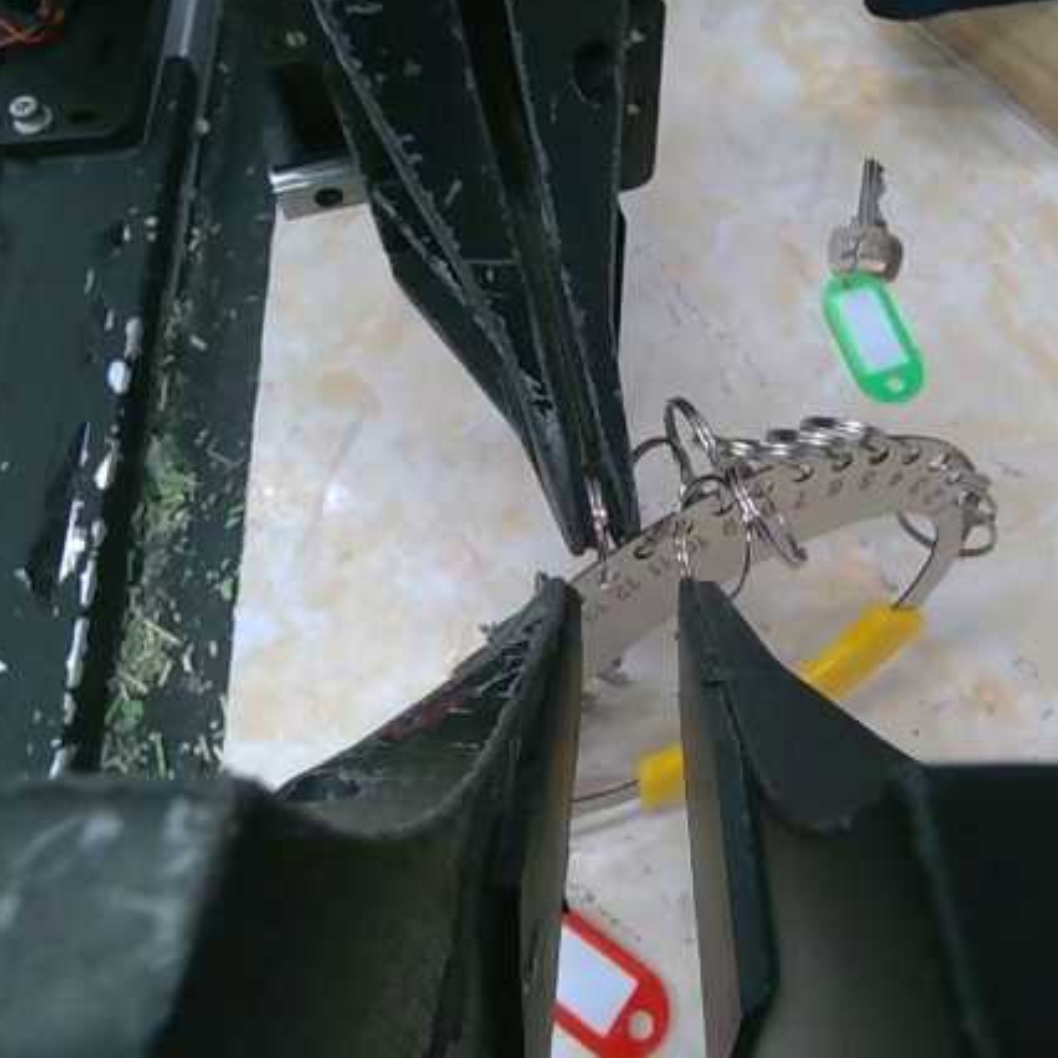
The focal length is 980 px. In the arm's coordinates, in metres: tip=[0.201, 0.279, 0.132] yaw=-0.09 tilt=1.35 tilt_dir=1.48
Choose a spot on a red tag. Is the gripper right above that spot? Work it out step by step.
Red tag: at (614, 1007)
Going straight down, the gripper lands at: (639, 758)
Error right in the image ≈ -0.006 m
Error up in the image ≈ -0.058 m
Image right, in the arm's axes = (cos(yaw), sin(yaw)) = (cos(-0.09), sin(-0.09)) = (0.996, -0.090)
Image up, in the arm's axes = (-sin(yaw), cos(yaw)) = (0.090, 0.996)
Move = error right * image right + error up * image up = -0.006 * (0.996, -0.090) + (-0.058) * (0.090, 0.996) = (-0.011, -0.057) m
Goal = tip + move = (0.201, 0.279) + (-0.011, -0.057) = (0.190, 0.222) m
Length of the move = sqrt((-0.011)^2 + (-0.057)^2) = 0.058 m
Lined up (within 0.02 m)? 0.058 >= 0.02, so no
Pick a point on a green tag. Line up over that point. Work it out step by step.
Green tag: at (885, 361)
Going straight down, the gripper lands at: (639, 758)
Error right in the image ≈ 0.076 m
Error up in the image ≈ 0.123 m
Image right, in the arm's axes = (cos(yaw), sin(yaw)) = (cos(-0.09), sin(-0.09)) = (0.996, -0.090)
Image up, in the arm's axes = (-sin(yaw), cos(yaw)) = (0.090, 0.996)
Move = error right * image right + error up * image up = 0.076 * (0.996, -0.090) + 0.123 * (0.090, 0.996) = (0.087, 0.116) m
Goal = tip + move = (0.201, 0.279) + (0.087, 0.116) = (0.288, 0.395) m
Length of the move = sqrt(0.087^2 + 0.116^2) = 0.145 m
Already lined up (within 0.02 m)? 0.145 >= 0.02, so no
